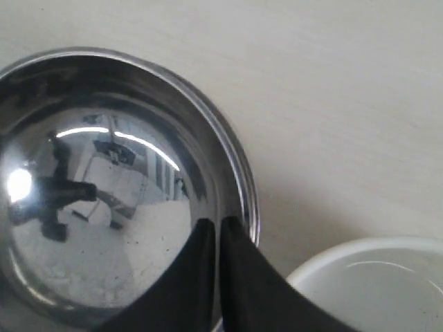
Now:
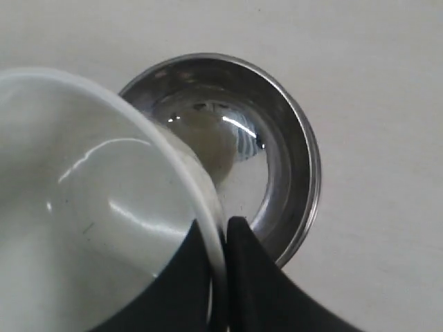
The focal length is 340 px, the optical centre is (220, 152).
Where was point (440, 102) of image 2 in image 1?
[403, 106]
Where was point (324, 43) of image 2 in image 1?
[272, 21]
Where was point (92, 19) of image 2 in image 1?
out of view
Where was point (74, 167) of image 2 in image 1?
out of view
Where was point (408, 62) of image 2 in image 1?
[369, 54]
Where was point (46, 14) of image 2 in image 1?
out of view
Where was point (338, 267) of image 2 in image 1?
hidden
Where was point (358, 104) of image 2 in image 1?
[310, 104]
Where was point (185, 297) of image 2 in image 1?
on the gripper
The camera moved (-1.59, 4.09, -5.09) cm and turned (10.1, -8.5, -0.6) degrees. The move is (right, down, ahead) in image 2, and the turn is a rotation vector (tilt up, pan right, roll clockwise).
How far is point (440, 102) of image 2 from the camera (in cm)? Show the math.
In image 1: (403, 106)
Lens distortion: small
Corrected for the turn = (403, 106) rotated by (-10.1, 8.5, 0.6) degrees = (473, 167)
Disparity in y = 167 - 102 = 65 px
Pixels from centre = 167 - 152 = 15 px
Depth = (focal length * move down - pixels from centre * move ahead) / disparity = (340 * 4.09 - 15 * (-5.09)) / 65 = (1390.6 - (-76.35)) / 65 = 1466.95 / 65 = 22.6 cm
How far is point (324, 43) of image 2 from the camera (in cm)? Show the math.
In image 1: (272, 21)
Lens distortion: small
Corrected for the turn = (272, 21) rotated by (-10.1, 8.5, 0.6) degrees = (322, 84)
Disparity in y = 84 - 43 = 41 px
Pixels from centre = 84 - 152 = -68 px
Depth = (focal length * move down - pixels from centre * move ahead) / disparity = (340 * 4.09 - (-68) * (-5.09)) / 41 = (1390.6 - 346.12) / 41 = 1044.48 / 41 = 25.5 cm
